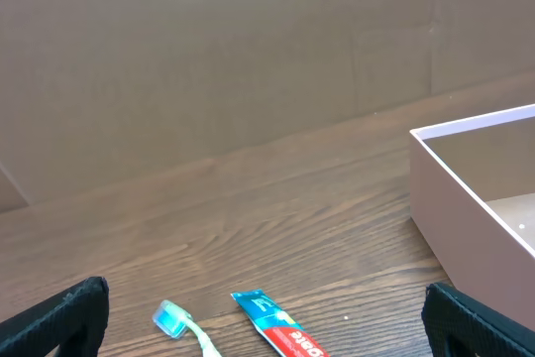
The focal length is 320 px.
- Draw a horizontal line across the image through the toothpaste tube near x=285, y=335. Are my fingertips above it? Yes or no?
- yes
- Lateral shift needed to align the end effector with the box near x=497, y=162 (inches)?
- 9 in to the right
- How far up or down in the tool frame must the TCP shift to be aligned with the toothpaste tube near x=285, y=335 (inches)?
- 6 in down
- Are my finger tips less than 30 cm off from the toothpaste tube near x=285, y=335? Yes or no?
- yes
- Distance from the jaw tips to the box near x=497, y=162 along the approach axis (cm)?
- 22 cm
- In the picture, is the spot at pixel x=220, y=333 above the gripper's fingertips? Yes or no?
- no
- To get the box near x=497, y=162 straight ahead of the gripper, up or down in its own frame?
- down
